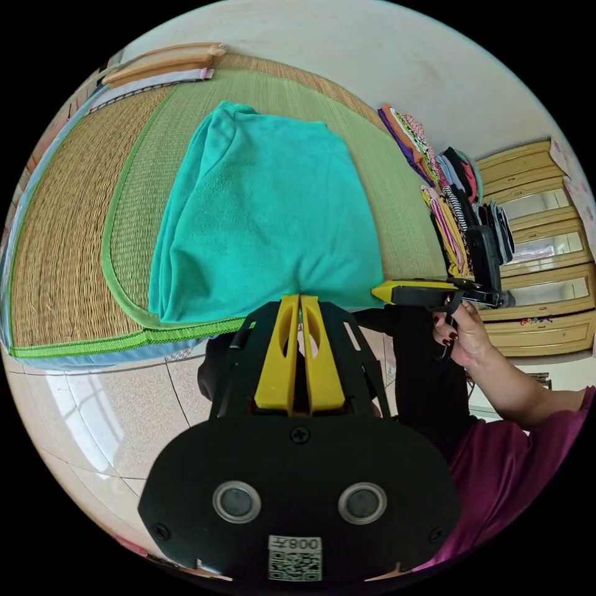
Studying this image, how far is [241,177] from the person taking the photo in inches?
11.04

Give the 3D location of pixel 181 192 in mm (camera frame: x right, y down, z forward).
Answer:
(-217, -203, 239)

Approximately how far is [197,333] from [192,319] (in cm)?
3.5

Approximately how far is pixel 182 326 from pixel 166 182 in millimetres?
309

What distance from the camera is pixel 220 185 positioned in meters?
0.258

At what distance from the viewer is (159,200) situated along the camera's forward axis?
248 millimetres

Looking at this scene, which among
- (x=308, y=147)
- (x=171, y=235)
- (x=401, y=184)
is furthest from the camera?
(x=401, y=184)

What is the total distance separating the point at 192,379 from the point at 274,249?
3.912 feet

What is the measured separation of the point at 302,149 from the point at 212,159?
10.03 inches

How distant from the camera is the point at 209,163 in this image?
253mm

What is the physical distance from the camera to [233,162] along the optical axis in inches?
10.64

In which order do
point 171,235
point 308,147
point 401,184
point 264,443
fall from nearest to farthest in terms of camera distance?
point 264,443 < point 171,235 < point 308,147 < point 401,184

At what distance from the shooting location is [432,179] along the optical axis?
1.080m

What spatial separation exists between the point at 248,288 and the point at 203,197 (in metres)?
0.184

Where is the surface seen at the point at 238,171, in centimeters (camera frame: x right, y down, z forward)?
(-12.2, -25.9, 27.7)

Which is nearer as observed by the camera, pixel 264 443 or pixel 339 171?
pixel 264 443

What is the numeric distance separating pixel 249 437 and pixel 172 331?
0.285 metres

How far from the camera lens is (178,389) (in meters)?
0.960

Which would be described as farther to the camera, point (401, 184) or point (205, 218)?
point (401, 184)

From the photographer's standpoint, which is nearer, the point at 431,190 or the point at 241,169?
the point at 241,169

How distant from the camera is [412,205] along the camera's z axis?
784 mm

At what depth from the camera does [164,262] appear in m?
0.222

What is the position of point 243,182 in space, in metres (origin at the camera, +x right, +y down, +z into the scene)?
(-0.109, -0.234, 0.283)
